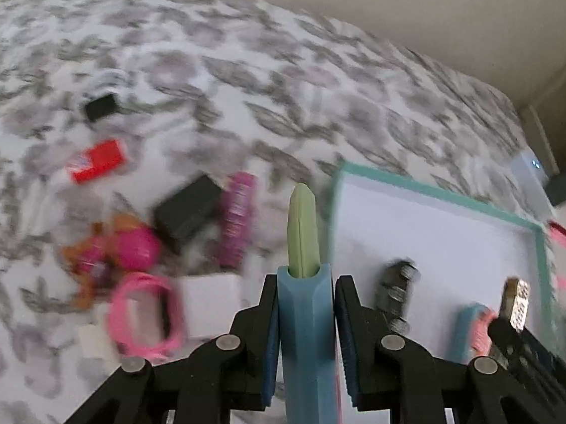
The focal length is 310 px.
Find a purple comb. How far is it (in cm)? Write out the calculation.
Position in the image: (236, 220)
Edge pixels: (221, 218), (253, 222)
Size in pixels = √((253 - 221)² + (222 - 218)²) = 32 px
Real size ≈ 2.6 cm
Distance = focal length · real size / size in pixels = 310 · 2.6 / 32 = 25.2 cm
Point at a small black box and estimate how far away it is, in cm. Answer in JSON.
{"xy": [102, 106], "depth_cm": 23.2}
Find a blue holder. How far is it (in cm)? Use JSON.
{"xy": [309, 342], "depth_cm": 9.3}
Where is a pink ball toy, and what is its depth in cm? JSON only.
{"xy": [133, 247], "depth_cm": 18.2}
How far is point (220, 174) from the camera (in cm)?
25.8
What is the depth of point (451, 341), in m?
0.247
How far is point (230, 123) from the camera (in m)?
0.281
